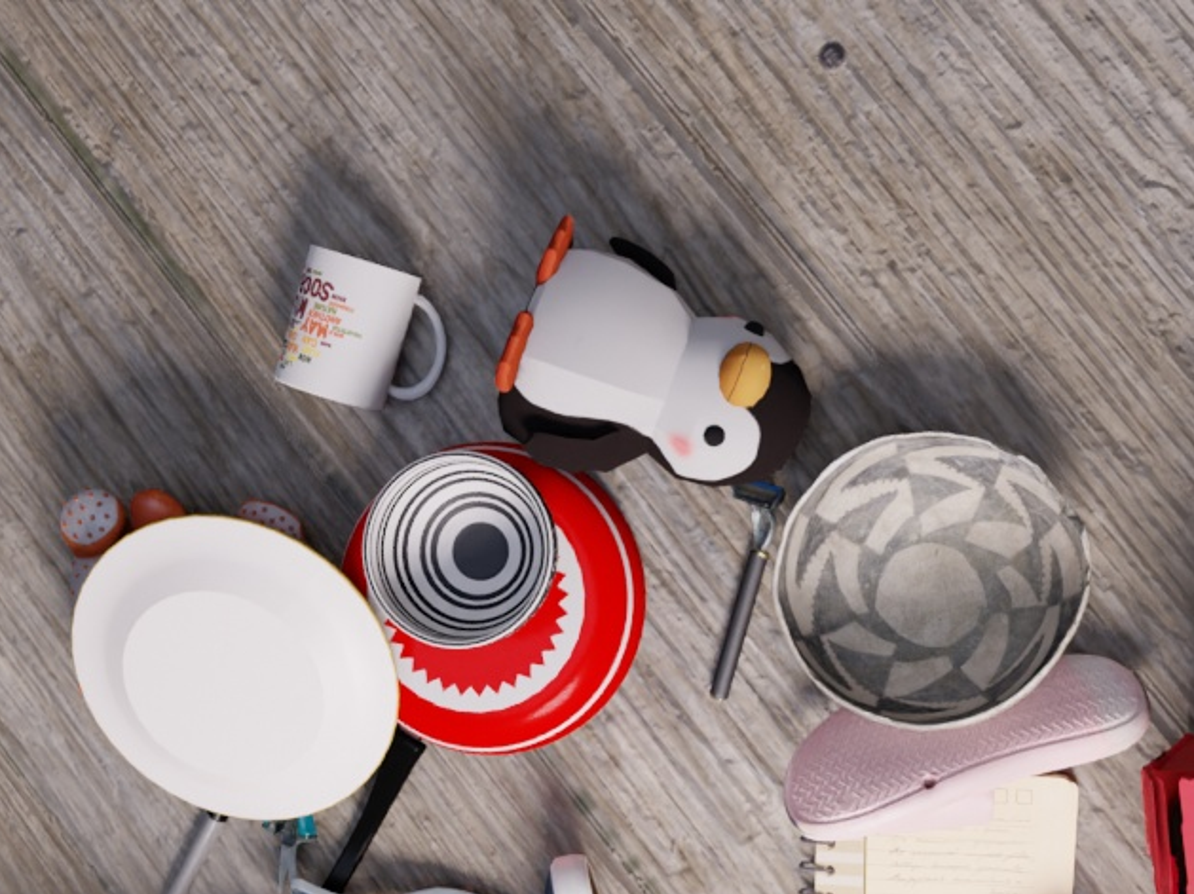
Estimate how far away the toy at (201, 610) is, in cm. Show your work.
Opposite edges: (72, 622), (331, 622)
True size parallel to the image plane ≈ 17.9 cm
Size in the image = 331 − 72 = 259 px
Focal length ≈ 1740 px
Distance = focal length × true size / size in the image = 1740 × 17.9 / 259 = 120.3 cm
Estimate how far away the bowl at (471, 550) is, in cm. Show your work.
Opposite edges: (459, 450), (459, 649)
True size parallel to the image plane ≈ 12.4 cm
Size in the image = 649 − 450 = 199 px
Distance = focal length × true size / size in the image = 1740 × 12.4 / 199 = 108.4 cm
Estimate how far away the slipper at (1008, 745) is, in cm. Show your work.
Opposite edges: (783, 789), (1147, 701)
True size parallel to the image plane ≈ 22.6 cm
Size in the image = √((1147 − 783)² + (789 − 701)²) = 374 px
Distance = focal length × true size / size in the image = 1740 × 22.6 / 374 = 105.1 cm
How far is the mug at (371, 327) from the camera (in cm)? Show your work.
Opposite edges: (291, 316), (448, 360)
True size parallel to the image plane ≈ 10.7 cm
Size in the image = √((448 − 291)² + (360 − 316)²) = 163 px
Distance = focal length × true size / size in the image = 1740 × 10.7 / 163 = 114.2 cm
